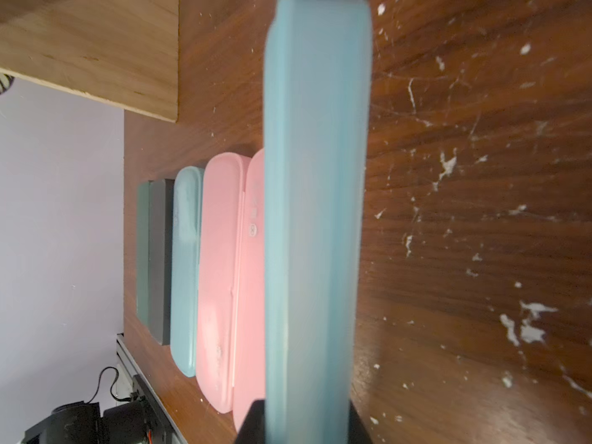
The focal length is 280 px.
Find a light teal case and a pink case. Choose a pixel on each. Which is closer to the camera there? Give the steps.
Light teal case: at (187, 206), depth ≈ 31.1 cm
Pink case: at (223, 177), depth ≈ 25.1 cm
Depths: 25.1 < 31.1
Answer: pink case
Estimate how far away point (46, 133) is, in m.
0.592
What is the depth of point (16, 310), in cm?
60.0
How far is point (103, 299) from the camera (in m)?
0.698
